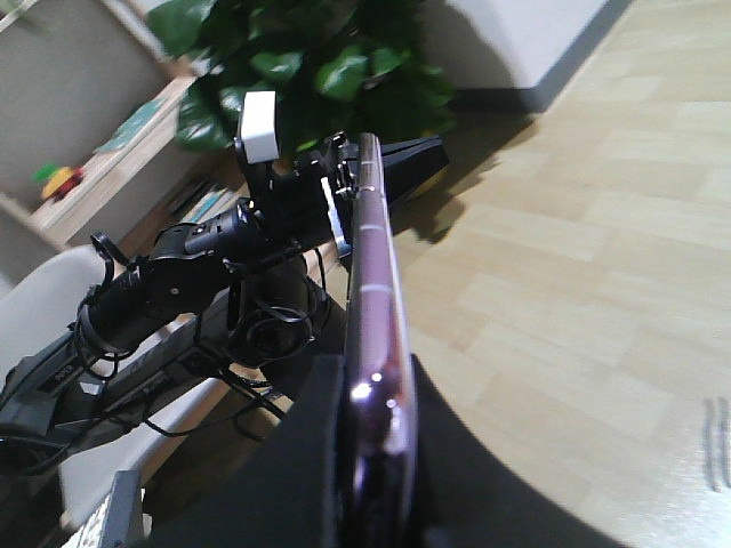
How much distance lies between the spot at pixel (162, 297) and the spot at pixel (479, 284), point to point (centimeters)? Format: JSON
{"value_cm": 126.6}
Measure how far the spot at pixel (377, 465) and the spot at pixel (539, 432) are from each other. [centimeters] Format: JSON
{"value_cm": 126.1}
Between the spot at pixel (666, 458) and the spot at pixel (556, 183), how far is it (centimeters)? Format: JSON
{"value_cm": 87.8}
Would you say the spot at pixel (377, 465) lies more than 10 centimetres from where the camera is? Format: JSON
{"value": false}
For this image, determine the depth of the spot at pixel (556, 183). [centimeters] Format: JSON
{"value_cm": 171.3}
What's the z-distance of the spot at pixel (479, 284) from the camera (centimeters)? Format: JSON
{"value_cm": 161.2}
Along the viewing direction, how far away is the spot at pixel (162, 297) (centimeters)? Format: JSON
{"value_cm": 44.2}
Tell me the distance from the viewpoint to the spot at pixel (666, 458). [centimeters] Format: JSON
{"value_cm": 107.3}
